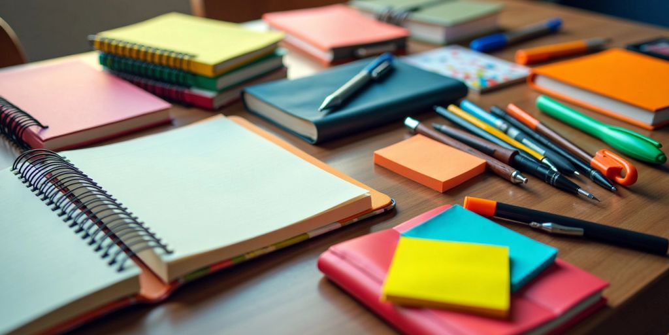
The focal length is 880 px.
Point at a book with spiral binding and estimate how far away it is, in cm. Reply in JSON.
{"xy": [188, 44], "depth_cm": 87.7}
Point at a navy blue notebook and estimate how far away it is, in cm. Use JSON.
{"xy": [358, 108], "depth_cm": 78.0}
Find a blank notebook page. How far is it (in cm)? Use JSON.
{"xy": [212, 185], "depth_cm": 65.4}
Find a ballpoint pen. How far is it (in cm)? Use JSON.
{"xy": [513, 159], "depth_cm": 71.2}
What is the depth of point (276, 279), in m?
0.59
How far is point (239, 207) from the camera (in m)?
0.62
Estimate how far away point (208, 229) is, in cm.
59.9
